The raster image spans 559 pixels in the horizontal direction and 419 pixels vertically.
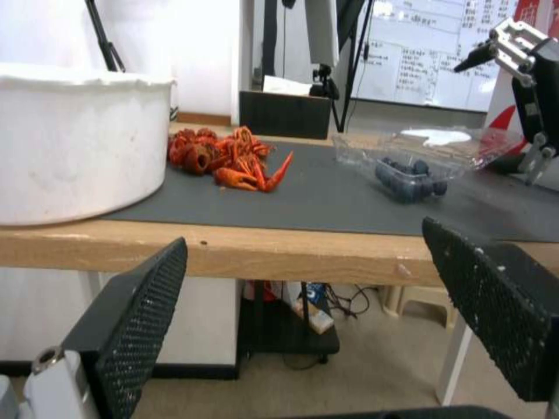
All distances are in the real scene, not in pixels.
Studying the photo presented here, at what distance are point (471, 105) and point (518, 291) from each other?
10.161ft

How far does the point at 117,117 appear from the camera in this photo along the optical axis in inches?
9.08

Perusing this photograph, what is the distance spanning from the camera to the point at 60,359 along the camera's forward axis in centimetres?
6.0

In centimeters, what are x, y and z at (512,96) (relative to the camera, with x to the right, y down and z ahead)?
(42.9, -16.0, 51.4)

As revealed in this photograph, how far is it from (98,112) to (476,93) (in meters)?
3.09

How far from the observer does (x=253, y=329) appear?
1213mm

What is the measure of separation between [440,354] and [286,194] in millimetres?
1325

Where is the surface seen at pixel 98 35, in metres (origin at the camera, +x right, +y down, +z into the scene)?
(-0.424, -0.313, 0.662)

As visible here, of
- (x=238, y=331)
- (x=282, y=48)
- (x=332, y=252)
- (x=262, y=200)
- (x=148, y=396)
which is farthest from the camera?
(x=282, y=48)

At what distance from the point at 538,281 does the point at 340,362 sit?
1257 mm

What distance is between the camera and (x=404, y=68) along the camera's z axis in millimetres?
2467

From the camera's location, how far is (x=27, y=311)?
99.3 centimetres

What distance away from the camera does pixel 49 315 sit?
1002 mm

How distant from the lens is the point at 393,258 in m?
0.24

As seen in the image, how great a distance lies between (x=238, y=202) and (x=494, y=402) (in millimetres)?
1336

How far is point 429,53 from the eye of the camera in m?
2.44

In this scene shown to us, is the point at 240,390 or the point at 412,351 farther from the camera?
the point at 412,351

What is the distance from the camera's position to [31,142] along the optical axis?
0.20m

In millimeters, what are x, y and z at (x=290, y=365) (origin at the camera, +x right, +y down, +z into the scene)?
(51, 480, 1186)

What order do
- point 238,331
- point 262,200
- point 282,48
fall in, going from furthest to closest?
point 282,48 → point 238,331 → point 262,200

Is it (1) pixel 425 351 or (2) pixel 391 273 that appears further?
(1) pixel 425 351

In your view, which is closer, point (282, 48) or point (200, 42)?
point (200, 42)

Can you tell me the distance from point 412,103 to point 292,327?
81.17 inches
